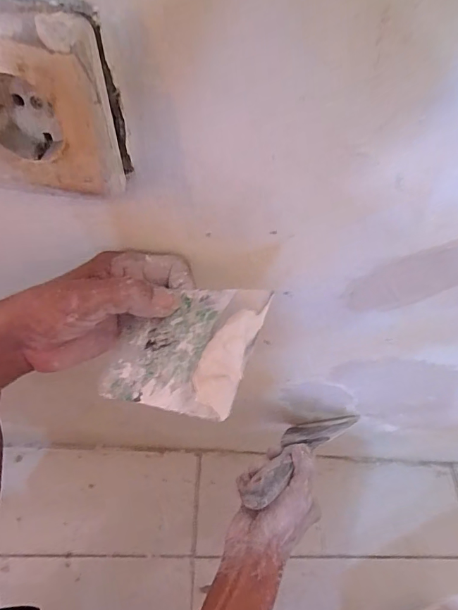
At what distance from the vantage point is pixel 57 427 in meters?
0.621

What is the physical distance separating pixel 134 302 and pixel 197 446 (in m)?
0.463

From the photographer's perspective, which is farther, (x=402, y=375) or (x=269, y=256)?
(x=402, y=375)

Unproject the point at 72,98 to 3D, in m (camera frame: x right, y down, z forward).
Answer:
(-0.066, -0.087, 0.197)

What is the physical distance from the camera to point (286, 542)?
0.355 meters

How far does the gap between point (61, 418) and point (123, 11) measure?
50.8 centimetres

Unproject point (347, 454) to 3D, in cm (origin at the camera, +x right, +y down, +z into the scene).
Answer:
(18.3, 23.2, 64.0)

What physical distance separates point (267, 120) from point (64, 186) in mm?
108

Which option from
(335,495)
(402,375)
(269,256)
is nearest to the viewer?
(269,256)

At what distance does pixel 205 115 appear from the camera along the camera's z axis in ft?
0.714

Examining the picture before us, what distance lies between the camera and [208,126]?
22.2cm

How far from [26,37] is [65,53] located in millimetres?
16

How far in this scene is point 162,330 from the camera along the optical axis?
272mm

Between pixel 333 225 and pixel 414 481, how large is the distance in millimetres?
530

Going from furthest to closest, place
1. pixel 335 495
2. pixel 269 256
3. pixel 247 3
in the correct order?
pixel 335 495, pixel 269 256, pixel 247 3

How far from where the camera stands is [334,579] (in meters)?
0.558

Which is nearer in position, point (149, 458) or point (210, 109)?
point (210, 109)

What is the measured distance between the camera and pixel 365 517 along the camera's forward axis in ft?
1.987

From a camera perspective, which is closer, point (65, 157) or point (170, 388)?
point (65, 157)

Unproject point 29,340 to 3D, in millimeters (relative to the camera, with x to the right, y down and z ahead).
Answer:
(-124, 24, 274)

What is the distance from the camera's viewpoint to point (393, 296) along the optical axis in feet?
1.052

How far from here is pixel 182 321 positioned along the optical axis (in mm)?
267

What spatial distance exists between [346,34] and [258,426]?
1.536 feet
